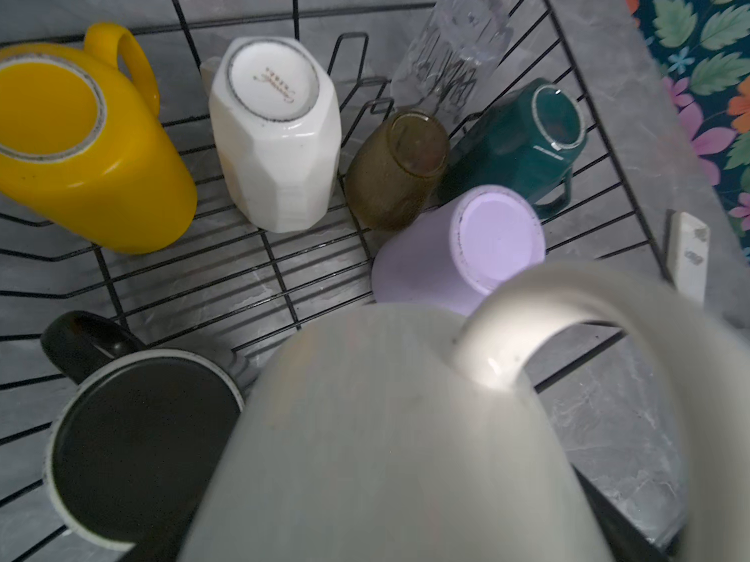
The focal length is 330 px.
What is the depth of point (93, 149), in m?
0.161
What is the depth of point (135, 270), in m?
0.262
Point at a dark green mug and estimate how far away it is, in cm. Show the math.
Location: (519, 143)
Edge pixels: (464, 134), (573, 164)
Span in the image = √((573 - 464)² + (164 - 134)²) = 113 px
Actual span ≈ 8.5 cm
Depth = focal length · actual span / span in the image = 330 · 8.5 / 113 = 24.8 cm
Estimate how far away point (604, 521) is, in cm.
6.7
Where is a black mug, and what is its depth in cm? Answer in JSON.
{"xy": [146, 438], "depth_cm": 15.2}
